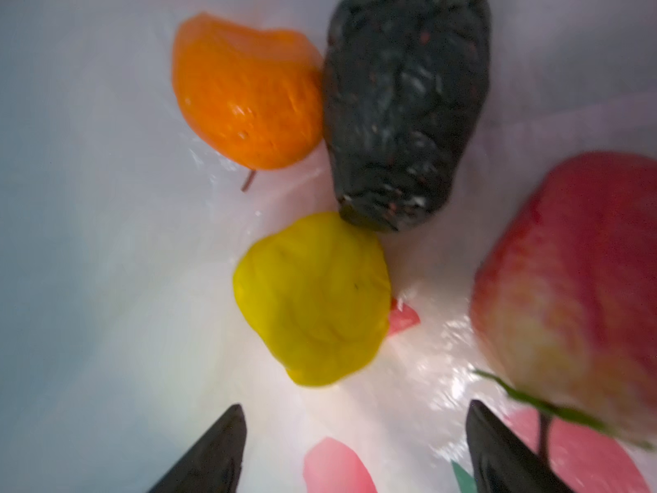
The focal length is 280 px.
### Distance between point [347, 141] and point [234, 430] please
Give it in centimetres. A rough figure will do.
9cm.

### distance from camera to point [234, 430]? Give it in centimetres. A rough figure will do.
9cm.

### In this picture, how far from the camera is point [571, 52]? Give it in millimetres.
88mm.

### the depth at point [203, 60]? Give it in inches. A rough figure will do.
4in.

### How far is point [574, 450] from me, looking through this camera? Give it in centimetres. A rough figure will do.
10cm.

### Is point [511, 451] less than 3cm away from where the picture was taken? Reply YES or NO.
NO.

